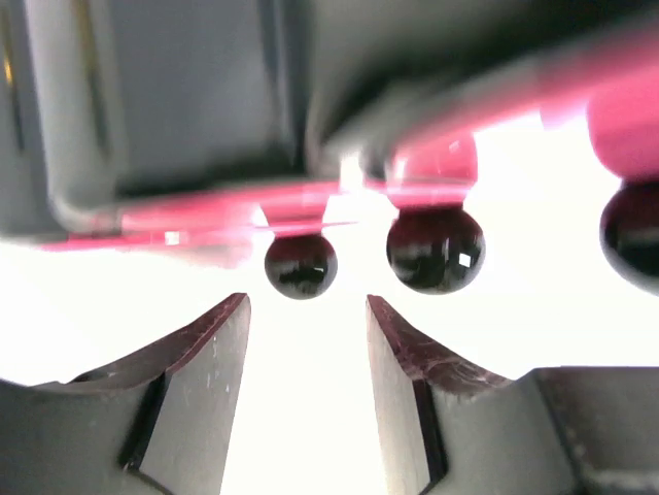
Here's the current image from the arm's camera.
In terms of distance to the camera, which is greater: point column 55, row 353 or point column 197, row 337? Point column 55, row 353.
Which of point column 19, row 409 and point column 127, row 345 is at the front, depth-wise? Point column 19, row 409.
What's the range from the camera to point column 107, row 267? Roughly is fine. 0.14 m.
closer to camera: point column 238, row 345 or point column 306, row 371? Point column 238, row 345.
